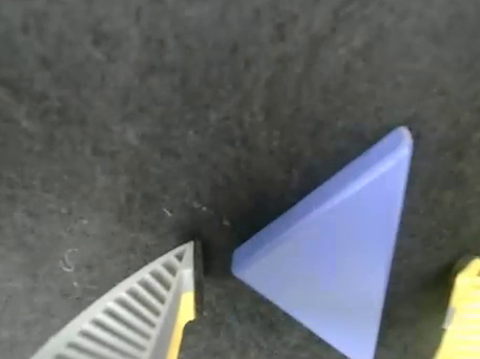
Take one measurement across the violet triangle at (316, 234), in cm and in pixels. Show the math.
Actual span ≈ 2.8 cm
Edge pixels: (266, 225), (394, 250)
Apparent span = √((394 − 266)² + (250 − 225)²) = 130 px
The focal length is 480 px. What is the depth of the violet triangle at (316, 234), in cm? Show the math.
Distance from the camera = focal length × actual span / apparent span = 480 × 2.8 / 130 = 10.3 cm
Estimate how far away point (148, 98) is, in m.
0.09
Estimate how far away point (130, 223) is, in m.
0.11
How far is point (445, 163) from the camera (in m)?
0.09
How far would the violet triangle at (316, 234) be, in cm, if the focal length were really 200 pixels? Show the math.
Distance from the camera = focal length × actual span / apparent span = 200 × 2.8 / 130 = 4.3 cm
